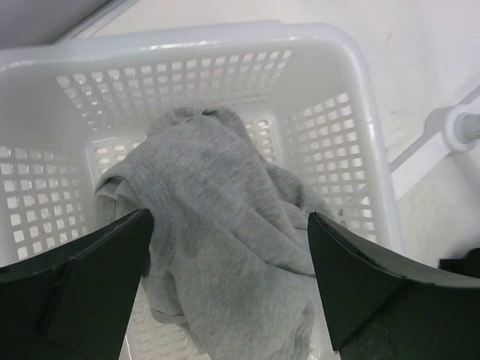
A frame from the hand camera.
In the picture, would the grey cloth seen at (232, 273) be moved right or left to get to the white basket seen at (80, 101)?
Left.
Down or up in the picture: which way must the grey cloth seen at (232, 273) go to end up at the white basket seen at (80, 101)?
Up.
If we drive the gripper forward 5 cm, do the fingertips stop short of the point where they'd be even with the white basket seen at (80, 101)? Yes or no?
Yes.
